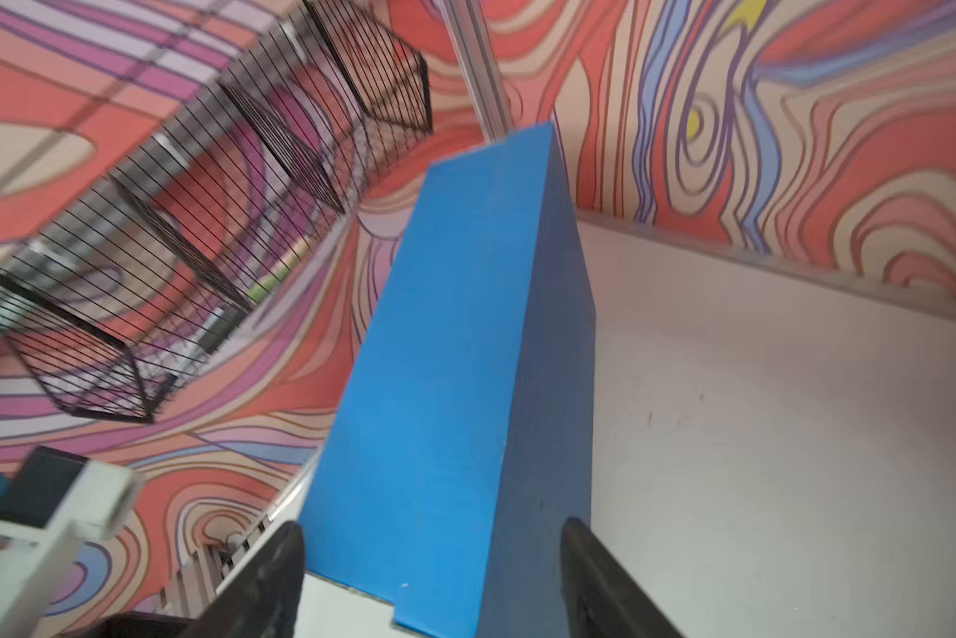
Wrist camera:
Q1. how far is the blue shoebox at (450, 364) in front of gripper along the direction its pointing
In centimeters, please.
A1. 10.2 centimeters.

